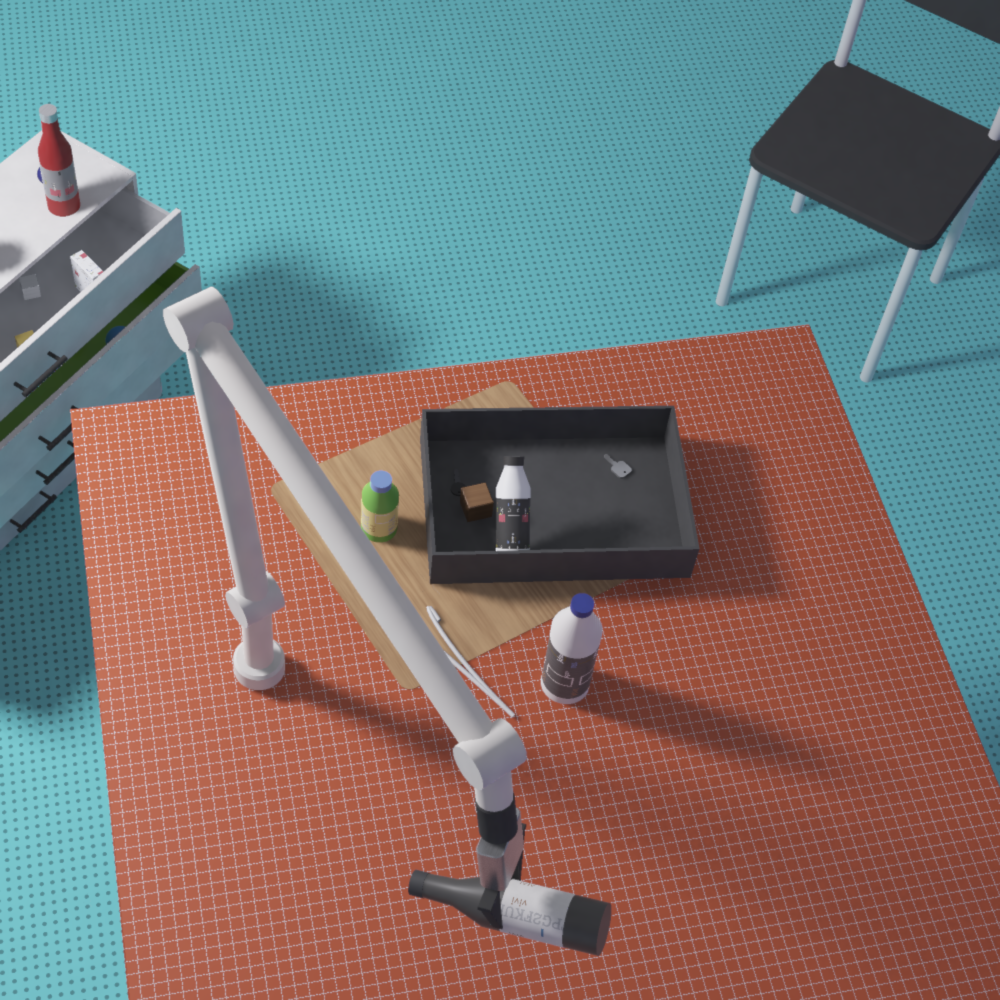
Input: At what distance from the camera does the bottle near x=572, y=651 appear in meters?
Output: 2.31
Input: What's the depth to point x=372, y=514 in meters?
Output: 2.50
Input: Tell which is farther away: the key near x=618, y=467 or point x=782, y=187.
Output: point x=782, y=187
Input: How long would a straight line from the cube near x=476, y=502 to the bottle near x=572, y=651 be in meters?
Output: 0.34
